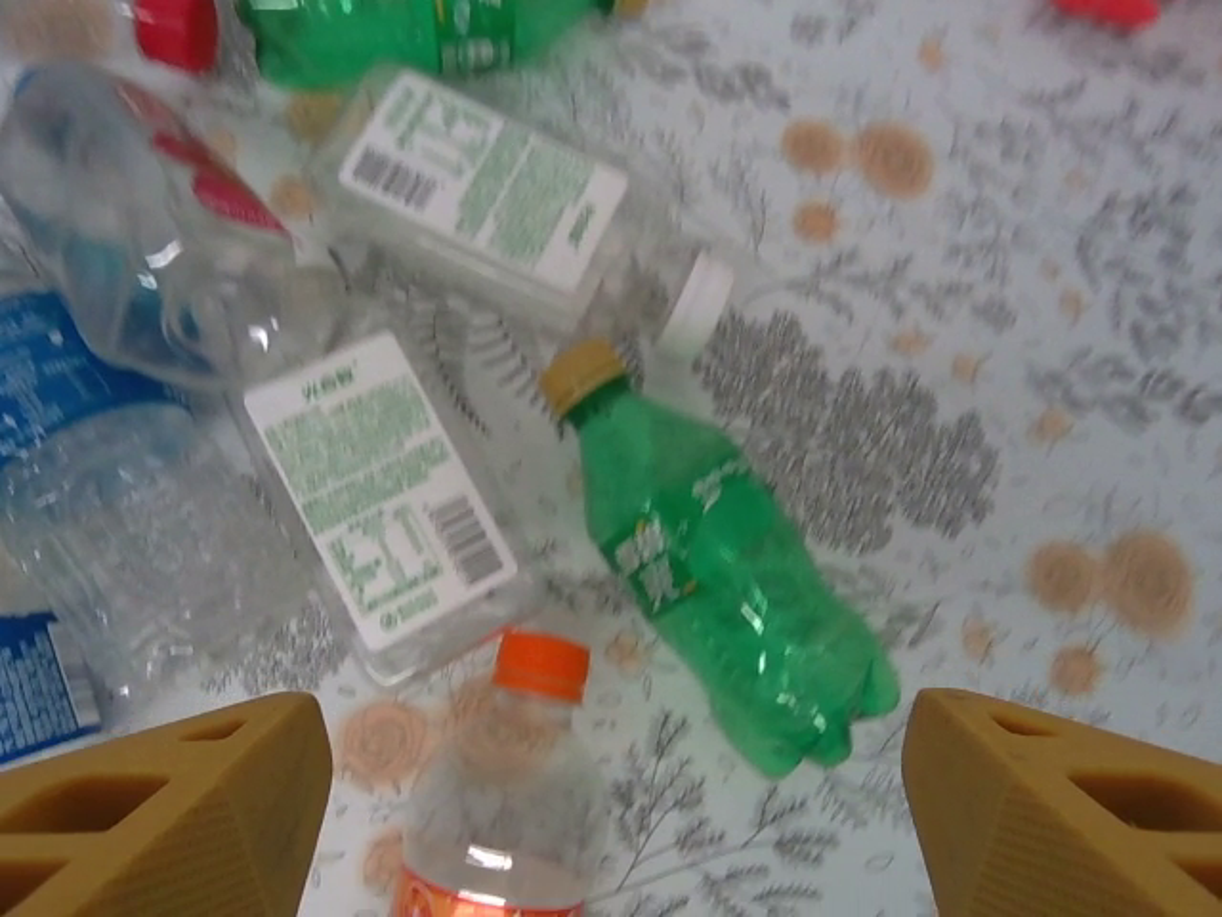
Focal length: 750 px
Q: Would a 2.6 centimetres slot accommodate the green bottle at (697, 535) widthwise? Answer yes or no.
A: No
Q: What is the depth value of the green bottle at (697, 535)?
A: 23.5 centimetres
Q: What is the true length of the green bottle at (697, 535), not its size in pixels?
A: 15.9 centimetres
